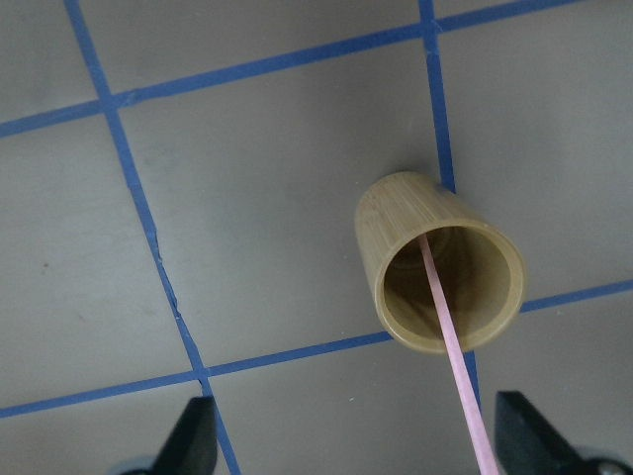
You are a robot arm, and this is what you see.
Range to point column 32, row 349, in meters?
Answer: 0.401 m from the camera.
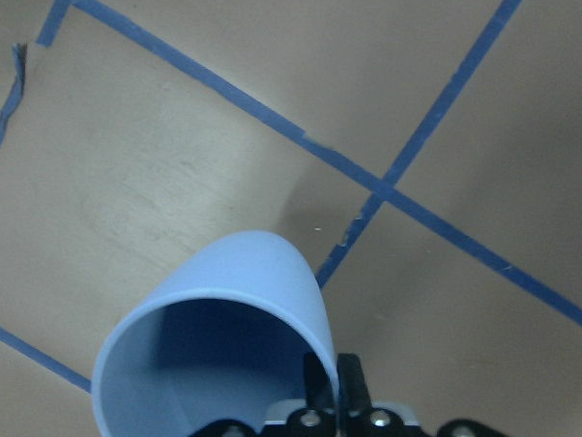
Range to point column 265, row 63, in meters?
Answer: 0.285 m from the camera.
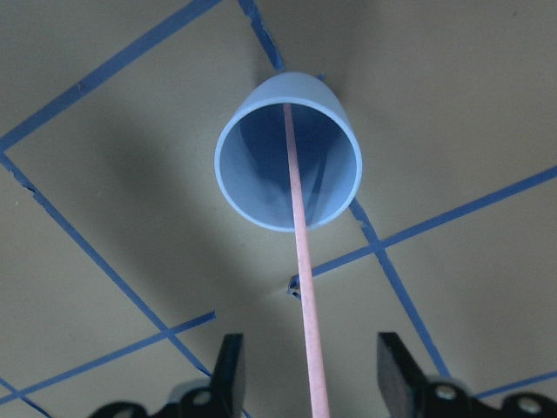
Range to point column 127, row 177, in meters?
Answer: 0.343 m from the camera.
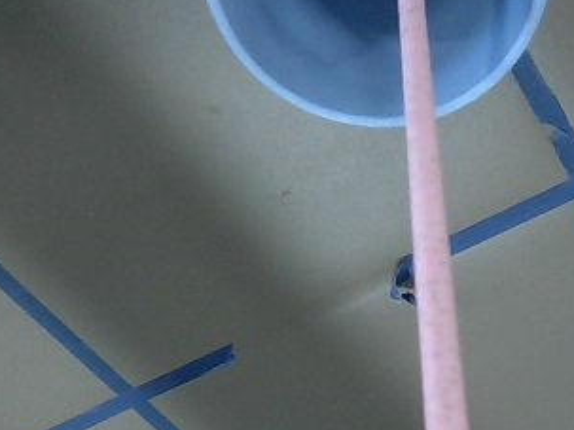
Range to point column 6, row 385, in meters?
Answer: 0.440 m from the camera.
